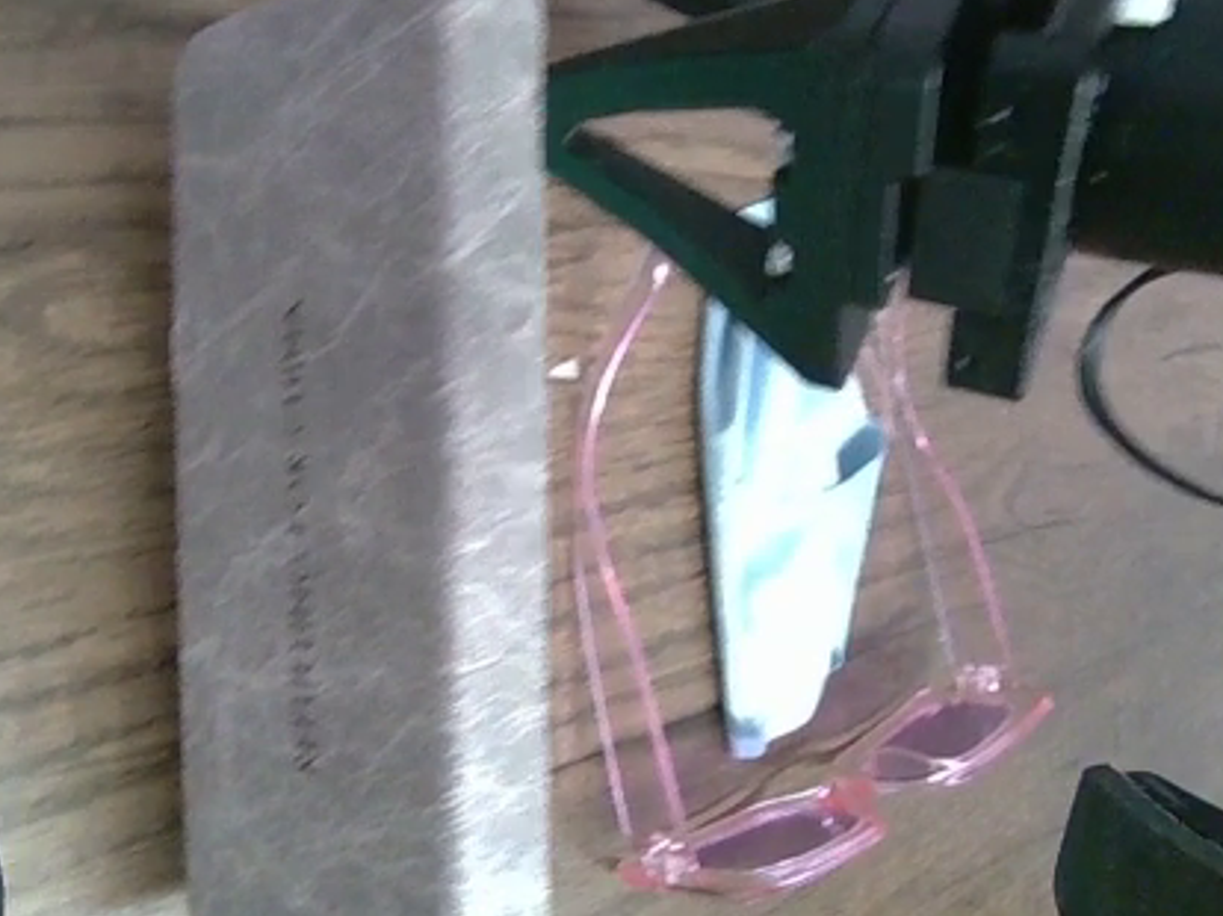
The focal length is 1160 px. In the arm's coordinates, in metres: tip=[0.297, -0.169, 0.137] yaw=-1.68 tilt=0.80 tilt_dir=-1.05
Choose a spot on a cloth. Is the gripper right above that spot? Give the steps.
Cloth: at (784, 562)
Going straight down, the gripper lands at: (38, 637)
Error right in the picture ≈ 0.196 m
Error up in the picture ≈ -0.004 m
Picture right, in the arm's axes = (cos(yaw), sin(yaw)) = (cos(-1.68), sin(-1.68)) = (-0.109, -0.994)
Picture up, in the arm's axes = (-sin(yaw), cos(yaw)) = (0.994, -0.109)
Move = error right × picture right + error up × picture up = 0.196 × (-0.109, -0.994) + (-0.004) × (0.994, -0.109) = (-0.025, -0.194) m
Target = tip + move = (0.297, -0.169) + (-0.025, -0.194) = (0.272, -0.363) m
Distance to move = √((-0.025)² + (-0.194)²) = 0.196 m
Lined up (within 0.02 m)? 0.196 ≥ 0.02, so no
